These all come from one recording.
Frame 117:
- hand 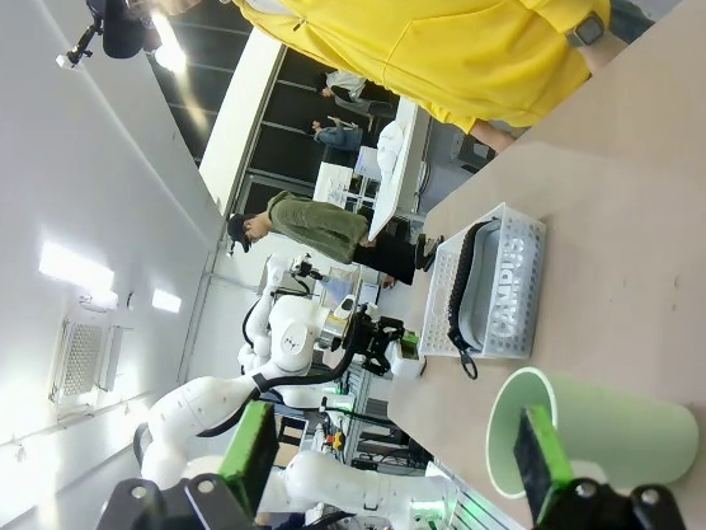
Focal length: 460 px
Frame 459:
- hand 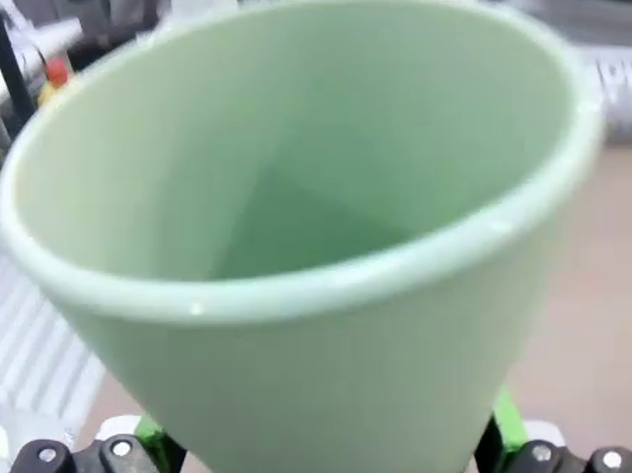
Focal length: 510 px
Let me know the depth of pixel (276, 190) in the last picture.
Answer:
Pixel (276, 190) in the last picture lies at roughly 0.118 meters from the camera.
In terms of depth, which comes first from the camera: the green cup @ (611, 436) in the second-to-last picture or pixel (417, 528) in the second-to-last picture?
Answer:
Comparing the green cup @ (611, 436) in the second-to-last picture with pixel (417, 528) in the second-to-last picture, the nearer to the camera is the green cup @ (611, 436) in the second-to-last picture.
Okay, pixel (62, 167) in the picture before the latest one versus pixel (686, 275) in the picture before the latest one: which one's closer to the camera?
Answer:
Measured from the camera, the closer of pixel (62, 167) in the picture before the latest one and pixel (686, 275) in the picture before the latest one is pixel (686, 275) in the picture before the latest one.
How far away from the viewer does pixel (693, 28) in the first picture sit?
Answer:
Pixel (693, 28) in the first picture appears at a camera distance of 0.334 meters.
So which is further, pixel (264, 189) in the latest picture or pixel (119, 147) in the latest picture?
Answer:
Between pixel (264, 189) in the latest picture and pixel (119, 147) in the latest picture, the more distant from the lens is pixel (264, 189) in the latest picture.
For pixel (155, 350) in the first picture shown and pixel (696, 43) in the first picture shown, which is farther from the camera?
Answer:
Between pixel (155, 350) in the first picture shown and pixel (696, 43) in the first picture shown, the greater distance from the camera belongs to pixel (155, 350) in the first picture shown.
